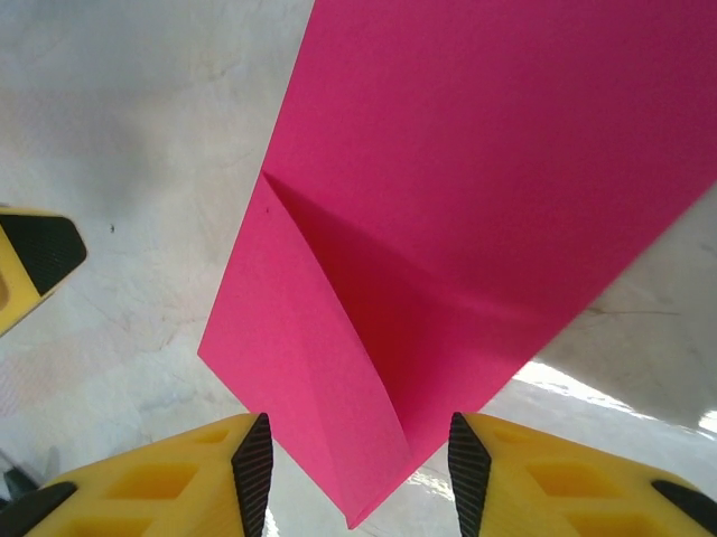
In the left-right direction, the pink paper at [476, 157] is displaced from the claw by 3 cm right.
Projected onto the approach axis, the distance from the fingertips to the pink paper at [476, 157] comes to 3 cm.
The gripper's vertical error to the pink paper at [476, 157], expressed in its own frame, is 5 cm up.
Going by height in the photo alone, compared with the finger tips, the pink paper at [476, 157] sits higher.
